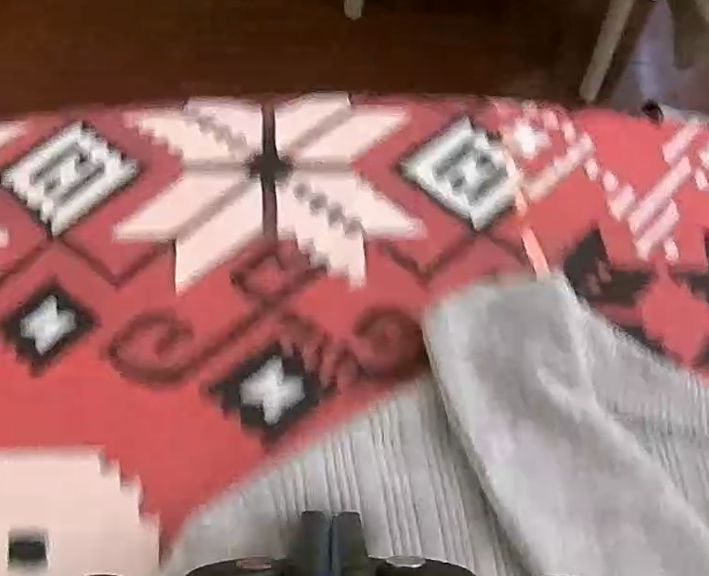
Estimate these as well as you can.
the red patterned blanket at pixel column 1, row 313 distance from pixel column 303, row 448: 9.7 centimetres
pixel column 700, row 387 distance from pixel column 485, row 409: 6.9 centimetres
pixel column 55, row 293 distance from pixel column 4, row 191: 4.5 centimetres
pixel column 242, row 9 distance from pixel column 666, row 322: 92.2 centimetres
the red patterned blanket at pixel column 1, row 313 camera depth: 18.6 centimetres
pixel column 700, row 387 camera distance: 18.6 centimetres
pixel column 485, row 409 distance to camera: 17.4 centimetres
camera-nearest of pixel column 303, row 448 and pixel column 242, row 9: pixel column 303, row 448
